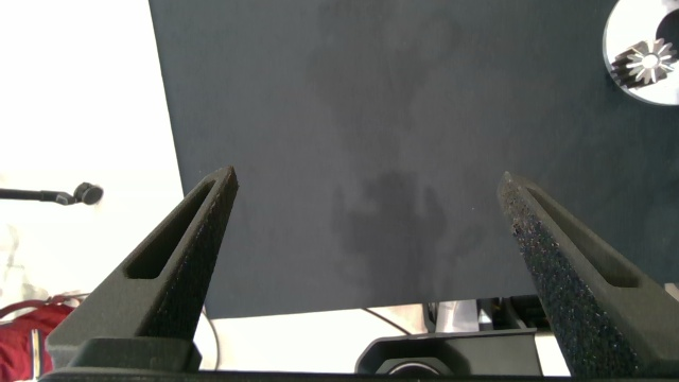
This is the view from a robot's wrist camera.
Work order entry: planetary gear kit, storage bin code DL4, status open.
### How far away from the viewer does the small gear at (647, 64) sit?
Maybe 0.338 m.

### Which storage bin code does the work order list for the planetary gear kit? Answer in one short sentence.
The storage bin code listed is DL4.

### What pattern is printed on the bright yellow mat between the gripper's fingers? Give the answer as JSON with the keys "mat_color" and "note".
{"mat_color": "dark grey", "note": "The mat is not yellow, and no printed pattern is visible on it."}

### What distance is there between the disc at (637, 86) and the small gear at (647, 64)?
Just about 0.022 m.

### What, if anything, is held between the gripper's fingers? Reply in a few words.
Nothing, the gripper is empty.

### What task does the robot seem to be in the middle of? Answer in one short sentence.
It seems to be a gear assembly task, with a small gear and a round plate on the work surface.

